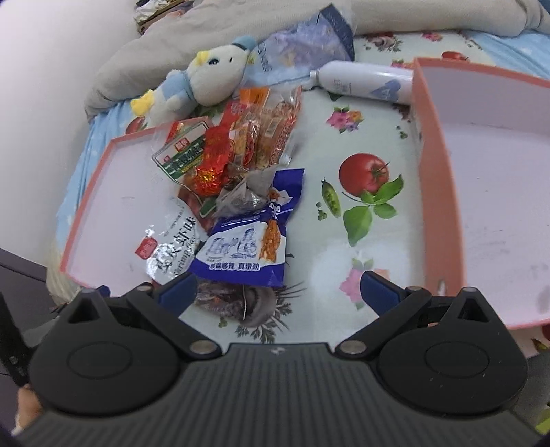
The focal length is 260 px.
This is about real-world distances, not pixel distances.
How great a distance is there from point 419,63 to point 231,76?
31.6cm

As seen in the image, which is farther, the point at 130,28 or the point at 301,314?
the point at 130,28

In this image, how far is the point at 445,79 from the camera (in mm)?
250

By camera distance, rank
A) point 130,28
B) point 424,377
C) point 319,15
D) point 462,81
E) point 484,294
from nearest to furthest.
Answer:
point 424,377 < point 484,294 < point 462,81 < point 319,15 < point 130,28

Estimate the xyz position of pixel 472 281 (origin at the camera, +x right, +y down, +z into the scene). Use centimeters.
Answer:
(22.4, 8.0, 22.4)

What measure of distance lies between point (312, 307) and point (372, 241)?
10.3 centimetres

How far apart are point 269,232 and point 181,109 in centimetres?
31.8

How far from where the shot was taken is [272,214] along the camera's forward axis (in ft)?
1.02

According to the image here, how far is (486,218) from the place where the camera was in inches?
9.65

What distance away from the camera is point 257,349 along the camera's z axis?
0.06 meters

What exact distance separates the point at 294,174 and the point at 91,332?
311 mm

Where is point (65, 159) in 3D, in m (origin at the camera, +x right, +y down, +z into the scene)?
(-1.030, -0.255, 0.889)

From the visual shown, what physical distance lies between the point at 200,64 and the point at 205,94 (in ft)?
0.20

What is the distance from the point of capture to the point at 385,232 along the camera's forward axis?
0.936ft

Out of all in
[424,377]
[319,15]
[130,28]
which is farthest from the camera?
[130,28]

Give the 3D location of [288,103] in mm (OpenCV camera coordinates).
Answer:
(15, -176, 389)

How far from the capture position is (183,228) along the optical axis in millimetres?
337

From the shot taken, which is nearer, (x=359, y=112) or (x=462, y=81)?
(x=462, y=81)

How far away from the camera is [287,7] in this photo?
0.46 meters

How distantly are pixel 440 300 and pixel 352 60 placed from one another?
0.42 metres

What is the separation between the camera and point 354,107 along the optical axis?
1.245 ft

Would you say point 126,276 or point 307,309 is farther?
point 126,276

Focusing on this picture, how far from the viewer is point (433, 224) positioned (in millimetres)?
227
